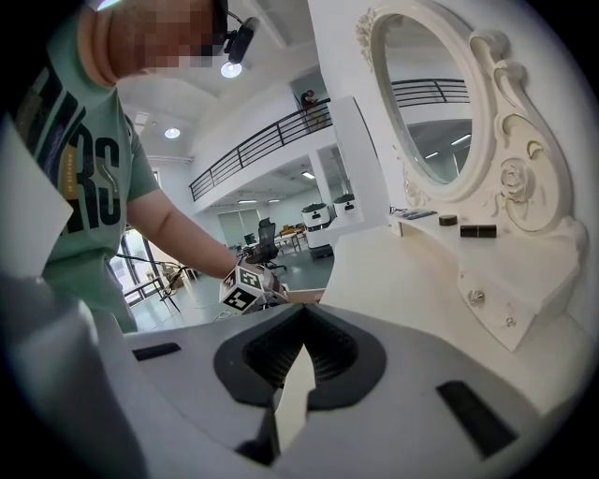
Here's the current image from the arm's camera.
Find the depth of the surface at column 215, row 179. 4.46 m
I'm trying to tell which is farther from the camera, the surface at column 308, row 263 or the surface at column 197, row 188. the surface at column 197, row 188
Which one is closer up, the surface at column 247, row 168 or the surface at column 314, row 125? the surface at column 314, row 125
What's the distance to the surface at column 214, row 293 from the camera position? 2.59 m
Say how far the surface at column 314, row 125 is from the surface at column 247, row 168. 2.22 m
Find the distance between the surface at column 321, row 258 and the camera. 2.89 m
